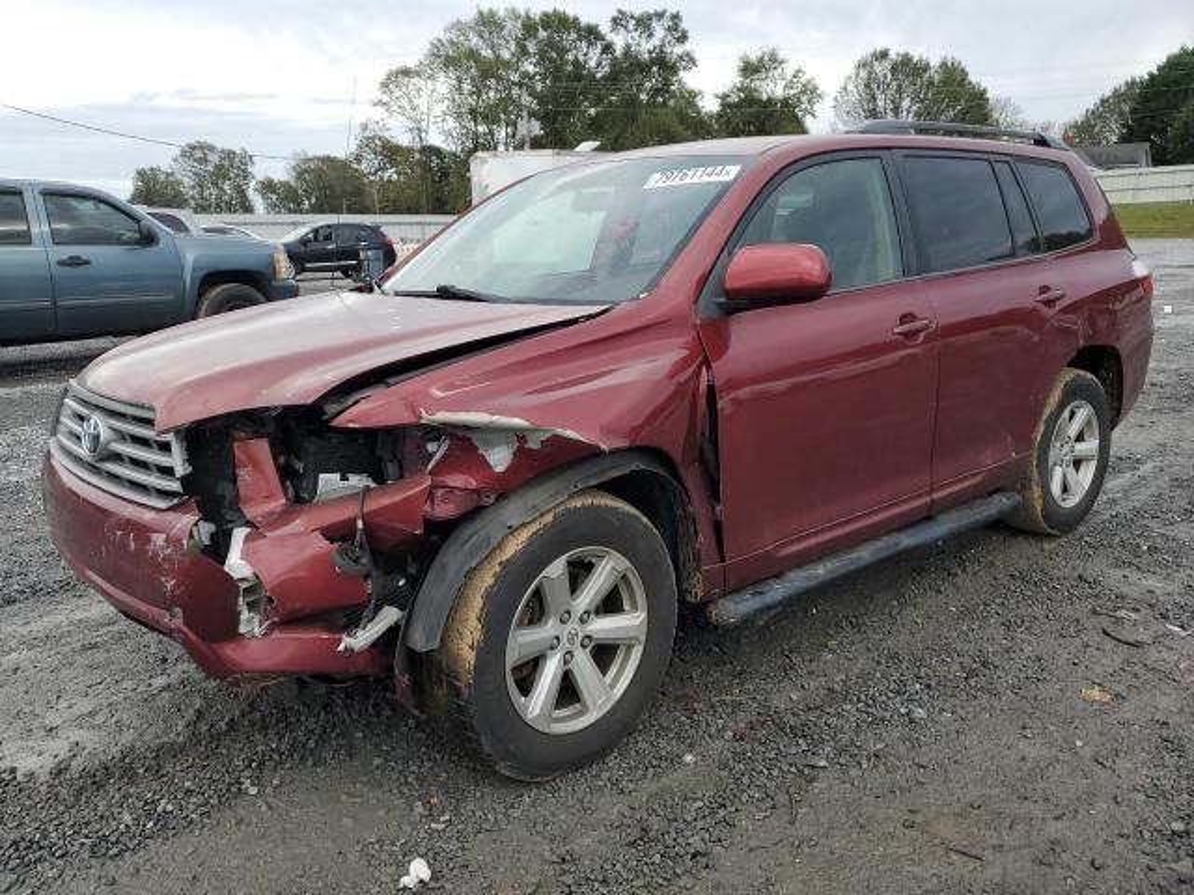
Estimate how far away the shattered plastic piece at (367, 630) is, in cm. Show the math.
Edge pixels: (340, 652), (401, 609)
Real size ≈ 18.9 cm
Size in pixels = √((401 − 340)² + (652 − 609)²) = 75 px
Focal length ≈ 980 px
Distance from the camera = focal length × real size / size in pixels = 980 × 18.9 / 75 = 247.0 cm
